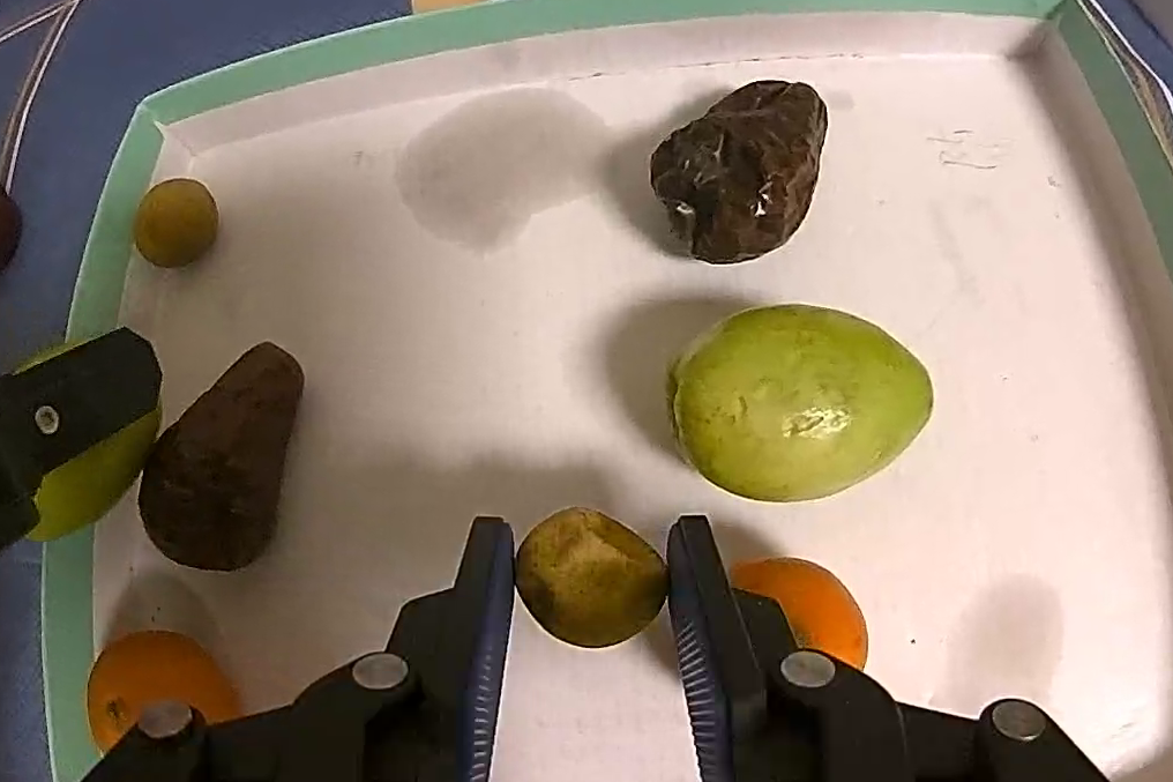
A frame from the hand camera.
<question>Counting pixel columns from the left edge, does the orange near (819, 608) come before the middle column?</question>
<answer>no</answer>
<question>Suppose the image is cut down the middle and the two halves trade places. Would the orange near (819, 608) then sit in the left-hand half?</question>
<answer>yes</answer>
